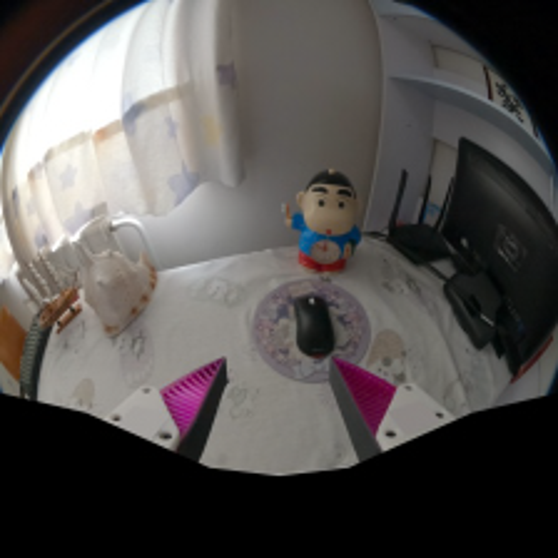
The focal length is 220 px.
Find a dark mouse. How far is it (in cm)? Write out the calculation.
Pixel: (315, 327)
Opposite edges: (298, 327), (331, 325)
Span in the image = √((331 - 298)² + (327 - 325)²) = 33 px
Real span ≈ 5.7 cm
Depth = focal length · real span / span in the image = 220 · 5.7 / 33 = 38.0 cm
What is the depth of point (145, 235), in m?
0.639
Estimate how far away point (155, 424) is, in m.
0.062
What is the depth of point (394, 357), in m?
0.349
